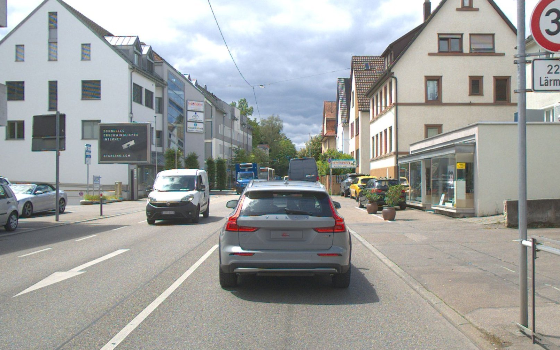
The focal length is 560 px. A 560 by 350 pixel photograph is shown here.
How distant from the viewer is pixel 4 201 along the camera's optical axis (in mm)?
16848

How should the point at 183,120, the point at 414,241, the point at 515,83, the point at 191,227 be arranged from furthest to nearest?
the point at 183,120, the point at 515,83, the point at 191,227, the point at 414,241

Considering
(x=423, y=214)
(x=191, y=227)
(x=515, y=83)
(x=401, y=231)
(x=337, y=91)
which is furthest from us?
(x=337, y=91)

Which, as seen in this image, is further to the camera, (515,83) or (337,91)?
(337,91)

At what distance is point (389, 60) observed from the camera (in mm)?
39750

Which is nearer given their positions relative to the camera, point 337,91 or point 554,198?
point 554,198

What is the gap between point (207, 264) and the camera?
10061 mm

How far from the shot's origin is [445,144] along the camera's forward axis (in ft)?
77.1

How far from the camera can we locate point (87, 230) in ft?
58.7

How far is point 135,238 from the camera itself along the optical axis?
15.0 m

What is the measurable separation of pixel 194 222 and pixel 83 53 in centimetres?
3384

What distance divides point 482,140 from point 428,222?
336cm

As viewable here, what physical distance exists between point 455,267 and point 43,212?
789 inches

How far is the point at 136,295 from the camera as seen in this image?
24.5 feet

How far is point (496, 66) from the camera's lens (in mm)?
34316

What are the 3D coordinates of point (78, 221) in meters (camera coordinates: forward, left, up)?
(21.77, 7.70, -1.68)

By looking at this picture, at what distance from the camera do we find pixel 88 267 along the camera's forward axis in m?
9.64

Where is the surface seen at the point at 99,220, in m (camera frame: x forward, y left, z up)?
(22.56, 7.17, -1.74)

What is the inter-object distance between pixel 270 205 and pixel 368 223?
11.4 meters

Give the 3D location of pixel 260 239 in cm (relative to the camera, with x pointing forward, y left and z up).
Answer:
(716, 25, -78)

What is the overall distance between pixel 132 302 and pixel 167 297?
18.3 inches

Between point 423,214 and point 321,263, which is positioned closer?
point 321,263

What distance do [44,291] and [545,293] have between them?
6.71 m
